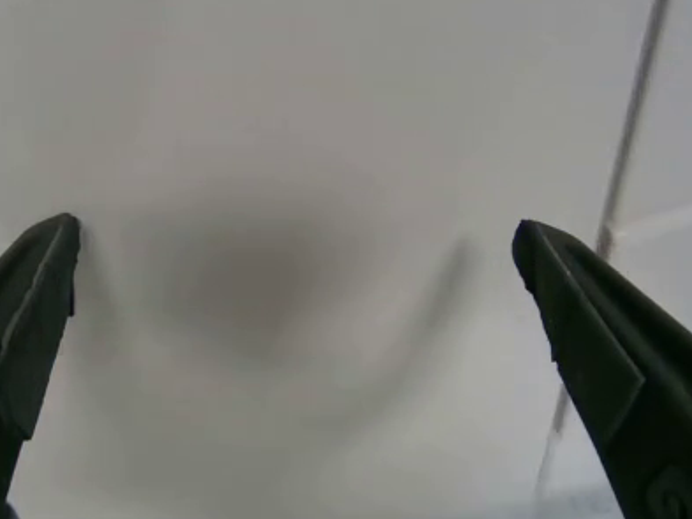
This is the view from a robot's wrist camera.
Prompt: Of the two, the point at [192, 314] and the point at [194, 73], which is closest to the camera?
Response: the point at [194, 73]

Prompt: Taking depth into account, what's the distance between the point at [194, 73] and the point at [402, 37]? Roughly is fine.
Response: 46mm

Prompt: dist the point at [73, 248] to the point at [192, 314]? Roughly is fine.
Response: 62mm

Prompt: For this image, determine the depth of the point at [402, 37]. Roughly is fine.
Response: 128mm

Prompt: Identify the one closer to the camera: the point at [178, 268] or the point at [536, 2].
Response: the point at [536, 2]

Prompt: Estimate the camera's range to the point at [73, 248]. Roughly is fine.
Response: 129mm

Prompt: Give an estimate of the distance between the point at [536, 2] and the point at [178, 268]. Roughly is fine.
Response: 115mm

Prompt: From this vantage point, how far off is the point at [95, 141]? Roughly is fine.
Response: 124mm

